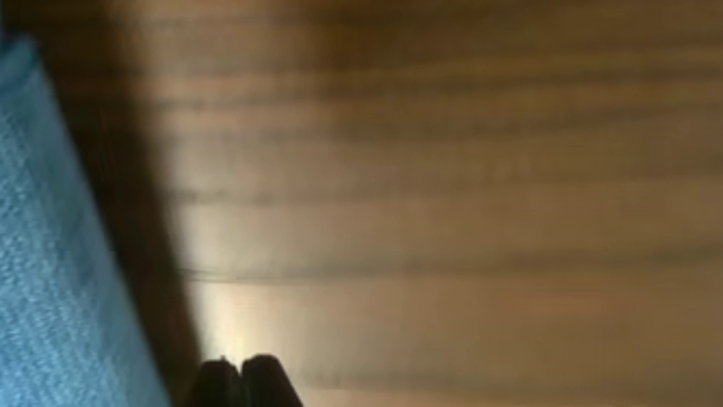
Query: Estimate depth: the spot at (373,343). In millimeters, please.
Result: 145 millimeters
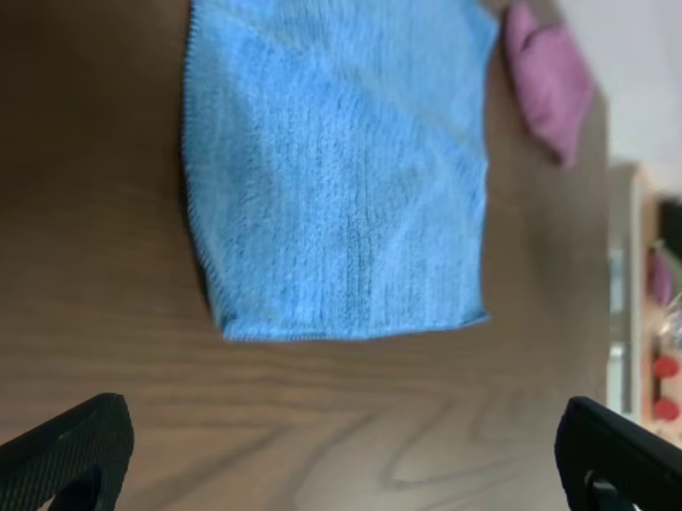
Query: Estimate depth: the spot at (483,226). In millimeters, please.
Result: 442 millimeters
